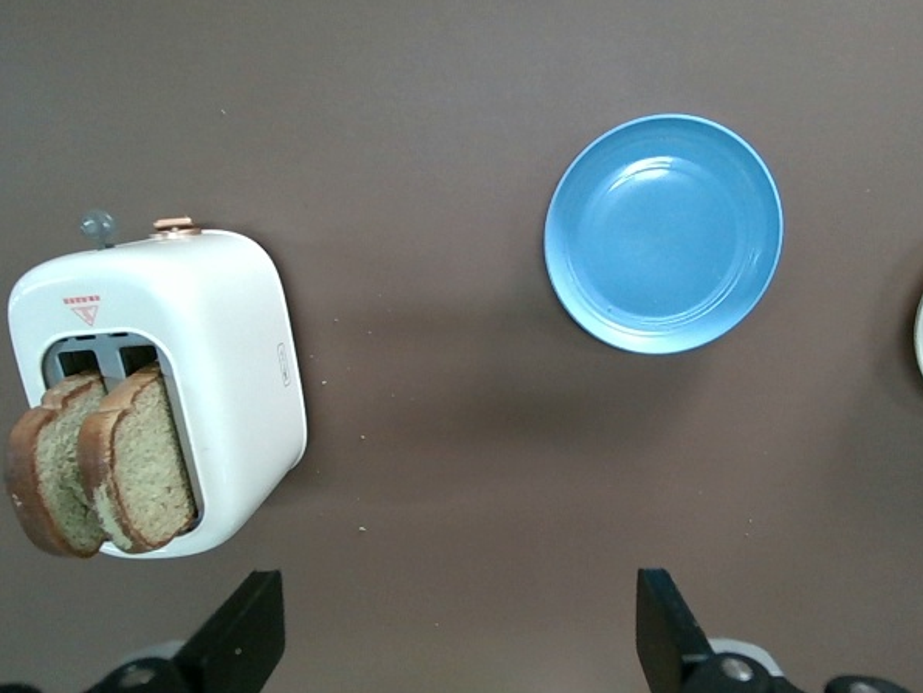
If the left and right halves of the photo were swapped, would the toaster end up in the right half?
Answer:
yes
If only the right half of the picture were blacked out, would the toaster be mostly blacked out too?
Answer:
no
